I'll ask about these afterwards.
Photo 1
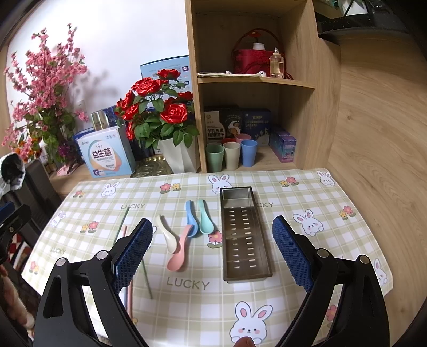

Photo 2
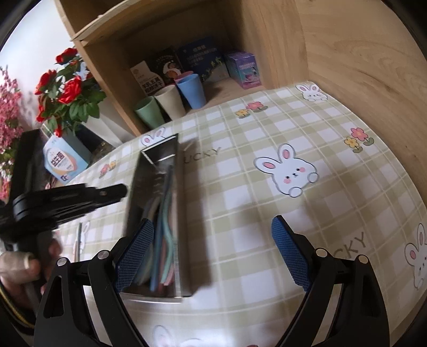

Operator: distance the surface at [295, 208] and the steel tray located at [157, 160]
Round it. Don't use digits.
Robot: eleven inches
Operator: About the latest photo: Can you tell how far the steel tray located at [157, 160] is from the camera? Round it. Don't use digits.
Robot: fourteen inches
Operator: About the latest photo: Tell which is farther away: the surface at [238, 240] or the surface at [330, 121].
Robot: the surface at [330, 121]
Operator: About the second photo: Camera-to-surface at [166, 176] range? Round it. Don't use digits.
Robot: twelve inches
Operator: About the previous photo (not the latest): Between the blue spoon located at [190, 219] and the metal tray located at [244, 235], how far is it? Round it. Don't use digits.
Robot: six inches
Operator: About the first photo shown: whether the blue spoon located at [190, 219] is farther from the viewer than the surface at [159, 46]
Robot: nope
